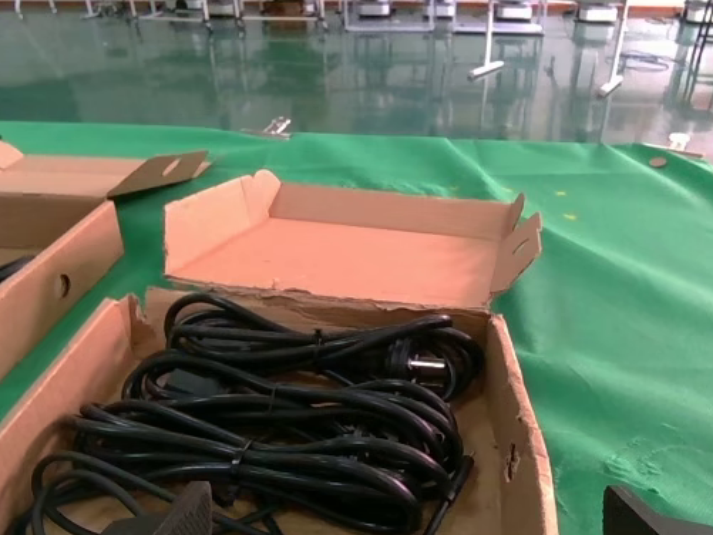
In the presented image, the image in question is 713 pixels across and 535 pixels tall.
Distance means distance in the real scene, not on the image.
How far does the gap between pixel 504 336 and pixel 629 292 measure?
0.169 metres

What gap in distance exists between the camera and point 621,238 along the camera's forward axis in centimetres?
48.9

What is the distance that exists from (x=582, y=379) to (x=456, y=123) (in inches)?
98.96

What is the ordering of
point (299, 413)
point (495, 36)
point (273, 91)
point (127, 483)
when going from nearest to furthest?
1. point (127, 483)
2. point (299, 413)
3. point (273, 91)
4. point (495, 36)

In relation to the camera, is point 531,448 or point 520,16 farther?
point 520,16

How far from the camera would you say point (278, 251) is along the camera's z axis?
1.556ft

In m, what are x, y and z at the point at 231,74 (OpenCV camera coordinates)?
(-0.792, -1.226, 3.592)

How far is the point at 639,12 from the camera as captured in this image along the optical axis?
400.1 centimetres

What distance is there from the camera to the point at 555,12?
4.486 meters

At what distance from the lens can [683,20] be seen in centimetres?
391.9

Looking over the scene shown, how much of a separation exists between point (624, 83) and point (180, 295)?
3325mm

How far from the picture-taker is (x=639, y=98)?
9.424 ft

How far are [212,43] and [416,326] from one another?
4.438 meters

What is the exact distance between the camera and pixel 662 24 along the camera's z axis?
402.4cm

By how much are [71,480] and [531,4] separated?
4635mm

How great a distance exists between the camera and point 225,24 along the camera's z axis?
4.782 m

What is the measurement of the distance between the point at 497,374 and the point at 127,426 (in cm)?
19.5

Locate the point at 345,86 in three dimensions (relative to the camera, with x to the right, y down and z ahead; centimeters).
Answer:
(-6.4, -106.8, 329.6)

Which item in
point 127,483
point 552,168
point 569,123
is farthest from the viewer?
point 569,123

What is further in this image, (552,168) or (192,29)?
(192,29)

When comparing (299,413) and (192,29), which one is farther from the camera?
(192,29)

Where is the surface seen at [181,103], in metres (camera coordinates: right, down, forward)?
(-0.981, -0.925, 3.195)

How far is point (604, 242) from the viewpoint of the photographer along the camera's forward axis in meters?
0.483
